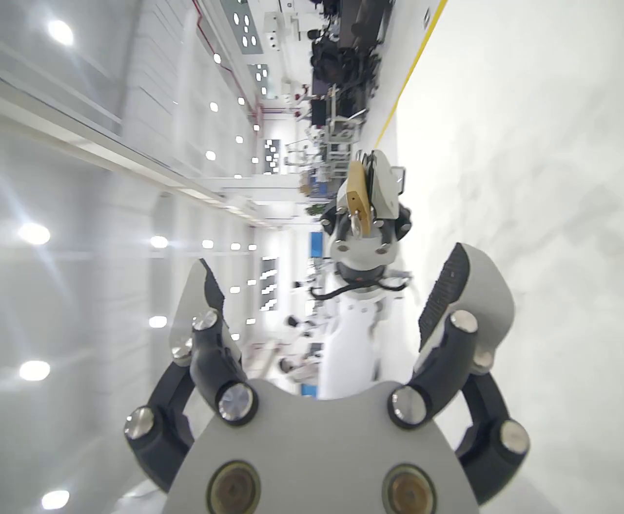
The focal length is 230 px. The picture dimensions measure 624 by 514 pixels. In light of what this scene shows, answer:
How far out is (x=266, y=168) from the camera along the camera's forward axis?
6.757 m

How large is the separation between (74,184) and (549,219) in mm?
4406

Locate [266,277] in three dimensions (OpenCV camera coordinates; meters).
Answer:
(-1.430, 0.958, 6.992)

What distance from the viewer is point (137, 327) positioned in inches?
144.83

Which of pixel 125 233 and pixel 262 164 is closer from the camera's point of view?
pixel 125 233

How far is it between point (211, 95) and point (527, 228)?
6.832 metres

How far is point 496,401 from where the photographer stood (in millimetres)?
76

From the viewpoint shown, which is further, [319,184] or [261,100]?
[261,100]

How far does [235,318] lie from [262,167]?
4.385m

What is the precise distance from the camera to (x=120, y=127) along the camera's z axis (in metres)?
3.170

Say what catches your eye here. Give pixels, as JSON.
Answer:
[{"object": "padlock", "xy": [356, 187]}, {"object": "small silver key", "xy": [357, 226]}]

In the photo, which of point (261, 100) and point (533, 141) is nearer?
point (533, 141)

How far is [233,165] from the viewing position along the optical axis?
612.0 cm

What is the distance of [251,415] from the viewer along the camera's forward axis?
0.200 ft

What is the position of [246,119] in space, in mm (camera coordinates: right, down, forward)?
(-2003, -3750, 6736)

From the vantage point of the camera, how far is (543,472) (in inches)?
7.18

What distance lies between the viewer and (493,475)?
5.9 cm

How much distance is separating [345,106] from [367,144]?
3.121 feet
